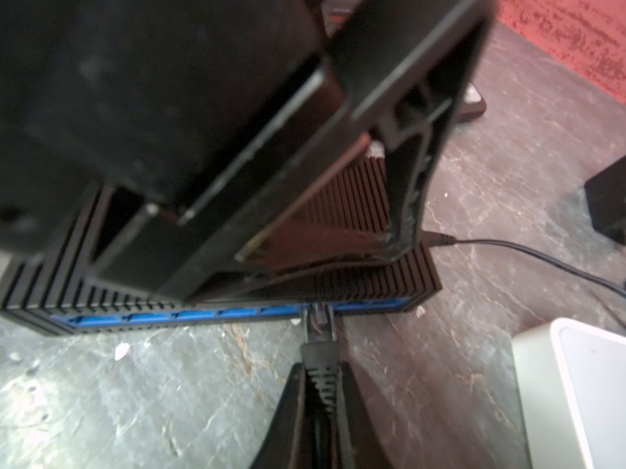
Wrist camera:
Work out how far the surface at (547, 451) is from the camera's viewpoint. 9.9 cm.
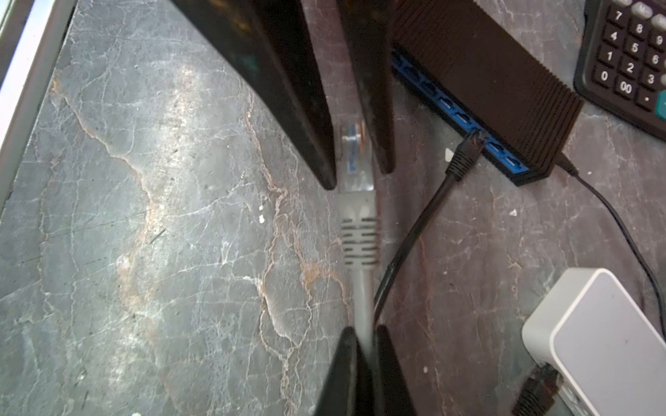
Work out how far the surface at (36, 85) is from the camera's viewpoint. 16.2 cm.
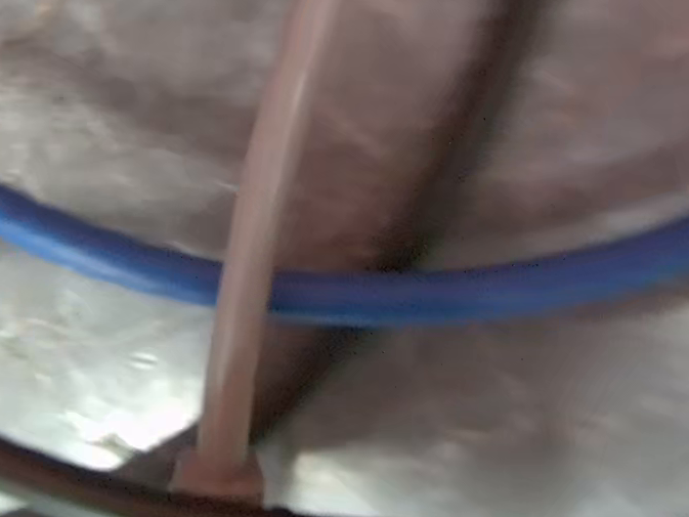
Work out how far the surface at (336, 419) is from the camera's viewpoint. 11.5 cm.
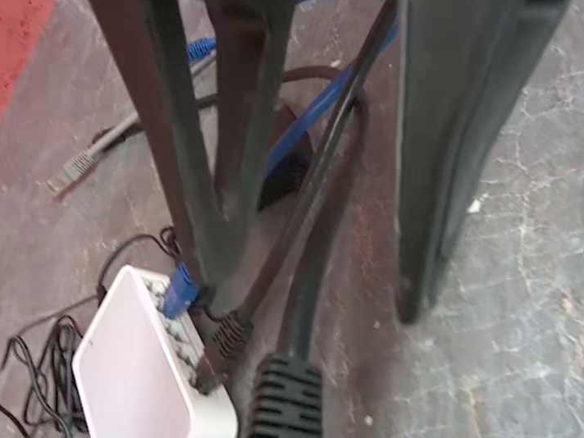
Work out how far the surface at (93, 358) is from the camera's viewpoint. 27.5 cm.
